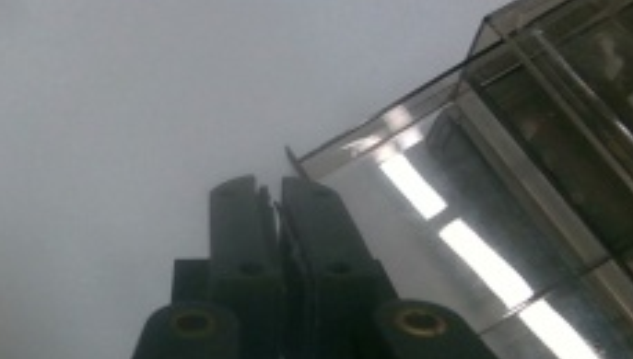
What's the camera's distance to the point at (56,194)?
0.291 m
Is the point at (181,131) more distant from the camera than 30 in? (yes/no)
no
